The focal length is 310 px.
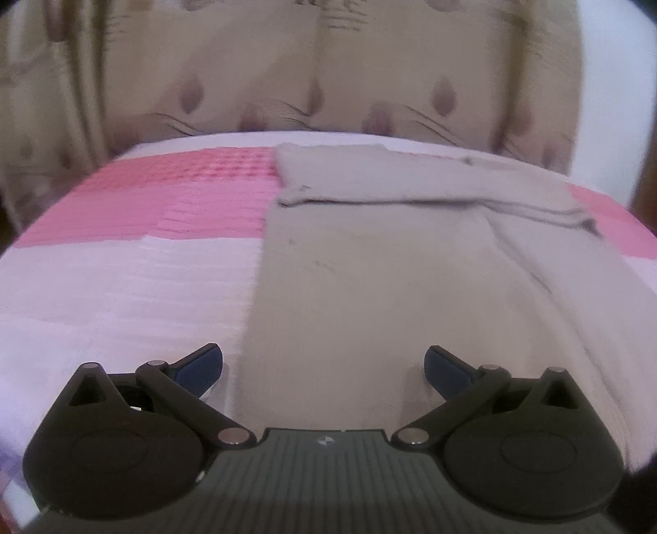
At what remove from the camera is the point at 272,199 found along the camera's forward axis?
0.976ft

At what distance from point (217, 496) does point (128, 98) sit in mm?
669

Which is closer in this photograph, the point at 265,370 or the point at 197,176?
the point at 265,370

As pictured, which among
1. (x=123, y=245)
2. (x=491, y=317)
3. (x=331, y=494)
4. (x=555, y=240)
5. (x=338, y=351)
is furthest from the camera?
(x=555, y=240)

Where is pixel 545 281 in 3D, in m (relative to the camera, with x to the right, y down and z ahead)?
(0.192, 0.007, 0.216)

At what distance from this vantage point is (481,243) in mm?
254

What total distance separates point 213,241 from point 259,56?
1.422 ft

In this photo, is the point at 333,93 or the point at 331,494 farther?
the point at 333,93

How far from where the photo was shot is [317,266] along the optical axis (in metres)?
0.220

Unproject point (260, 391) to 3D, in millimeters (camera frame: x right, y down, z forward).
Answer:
(-33, 59, 142)

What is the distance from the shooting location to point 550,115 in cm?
47.9

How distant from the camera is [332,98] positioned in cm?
50.5

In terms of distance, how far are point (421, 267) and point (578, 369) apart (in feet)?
0.473

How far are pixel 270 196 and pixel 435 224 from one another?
0.172 metres

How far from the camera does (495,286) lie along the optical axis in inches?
8.25

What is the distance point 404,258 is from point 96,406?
0.216 meters

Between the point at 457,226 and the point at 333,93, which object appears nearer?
the point at 457,226

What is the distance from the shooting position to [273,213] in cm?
27.6

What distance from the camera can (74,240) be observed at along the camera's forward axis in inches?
9.61

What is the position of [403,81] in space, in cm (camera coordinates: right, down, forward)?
(15.1, -37.1, 49.1)

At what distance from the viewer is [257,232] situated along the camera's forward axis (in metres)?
0.261

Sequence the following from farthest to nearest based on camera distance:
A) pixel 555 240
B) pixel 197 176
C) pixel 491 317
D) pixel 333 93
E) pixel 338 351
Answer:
pixel 333 93
pixel 197 176
pixel 555 240
pixel 491 317
pixel 338 351

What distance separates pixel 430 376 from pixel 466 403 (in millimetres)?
59
